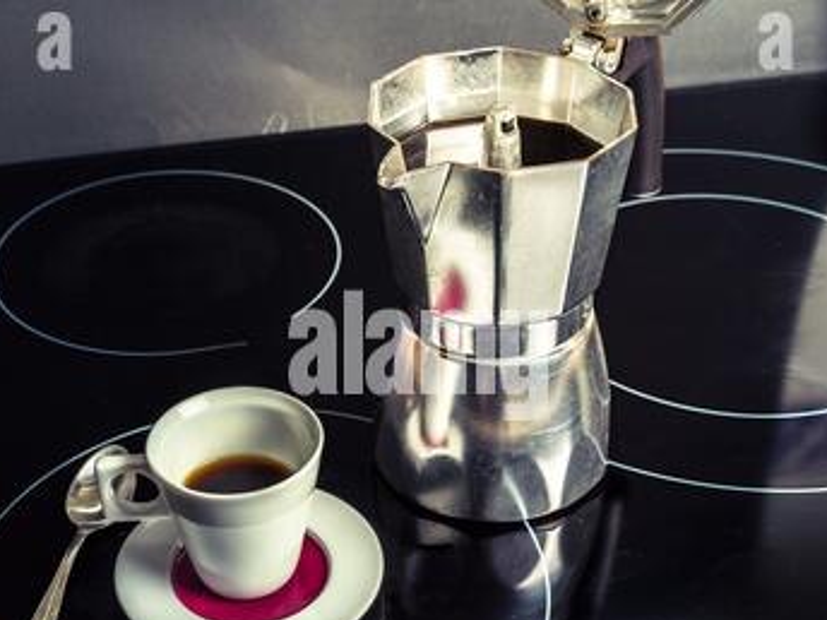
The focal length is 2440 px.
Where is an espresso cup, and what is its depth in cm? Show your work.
Pixel: (227, 520)
Opposite edges: (179, 404), (287, 580)
Apparent size = sqrt((287 - 179)^2 + (580 - 404)^2) = 206 px
Actual size ≈ 7.7 cm
Distance = focal length * actual size / apparent size = 2440 * 7.7 / 206 = 91.2 cm
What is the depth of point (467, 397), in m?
0.951
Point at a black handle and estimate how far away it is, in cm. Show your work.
Pixel: (647, 114)
Opposite edges: (643, 39), (647, 193)
Apparent size = sqrt((647 - 643)^2 + (193 - 39)^2) = 154 px
Actual size ≈ 6.7 cm
Distance = focal length * actual size / apparent size = 2440 * 6.7 / 154 = 106.2 cm
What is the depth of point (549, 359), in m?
0.952
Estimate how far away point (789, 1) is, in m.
1.252
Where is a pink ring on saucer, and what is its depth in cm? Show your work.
Pixel: (253, 606)
Opposite edges: (179, 599), (325, 582)
Apparent size = sqrt((325 - 179)^2 + (599 - 582)^2) = 147 px
Actual size ≈ 5.6 cm
Distance = focal length * actual size / apparent size = 2440 * 5.6 / 147 = 93.0 cm
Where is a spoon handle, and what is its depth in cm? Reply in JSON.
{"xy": [44, 616], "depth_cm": 92.8}
